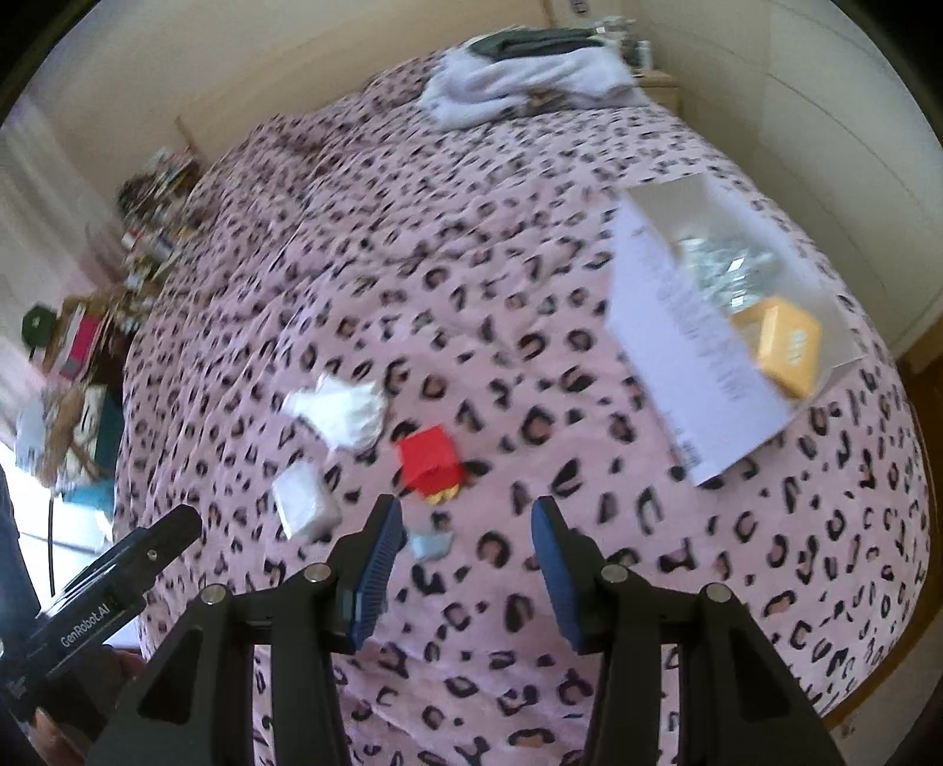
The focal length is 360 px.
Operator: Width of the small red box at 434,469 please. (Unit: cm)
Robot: 5.6cm.
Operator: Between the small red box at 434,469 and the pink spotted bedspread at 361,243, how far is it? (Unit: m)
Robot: 0.398m.
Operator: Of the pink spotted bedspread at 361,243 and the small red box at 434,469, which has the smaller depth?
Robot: The small red box.
